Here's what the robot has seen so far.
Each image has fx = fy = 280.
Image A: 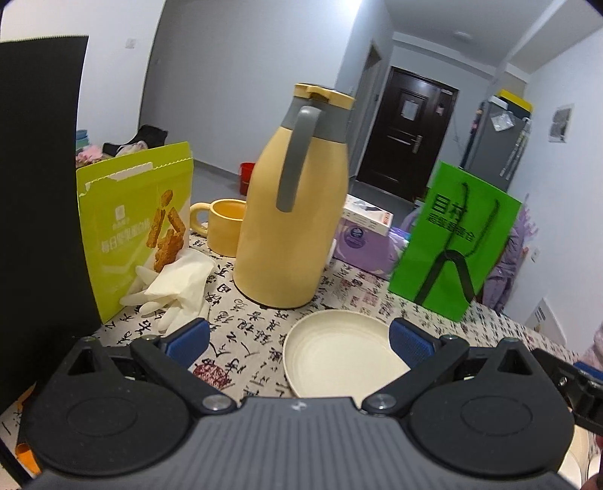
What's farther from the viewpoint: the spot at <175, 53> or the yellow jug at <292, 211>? the spot at <175, 53>
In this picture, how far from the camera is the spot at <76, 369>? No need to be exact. 63 mm
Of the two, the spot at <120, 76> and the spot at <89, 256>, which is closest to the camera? the spot at <89, 256>
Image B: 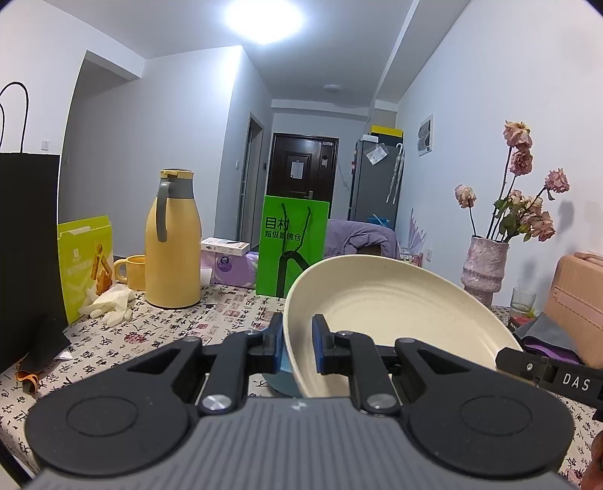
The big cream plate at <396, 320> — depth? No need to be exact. 199 mm
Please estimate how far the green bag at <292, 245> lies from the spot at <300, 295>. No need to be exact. 580 mm
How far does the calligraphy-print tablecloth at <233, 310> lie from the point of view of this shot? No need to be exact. 649 mm
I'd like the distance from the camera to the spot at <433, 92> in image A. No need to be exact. 3720 mm
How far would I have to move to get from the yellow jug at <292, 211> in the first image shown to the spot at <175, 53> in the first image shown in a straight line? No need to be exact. 3916 mm
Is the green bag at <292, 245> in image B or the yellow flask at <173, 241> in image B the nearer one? the yellow flask
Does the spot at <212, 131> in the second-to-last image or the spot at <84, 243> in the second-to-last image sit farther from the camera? the spot at <212, 131> in the second-to-last image
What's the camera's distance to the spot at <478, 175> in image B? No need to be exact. 1353 mm
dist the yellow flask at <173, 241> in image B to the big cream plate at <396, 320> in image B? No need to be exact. 512 mm
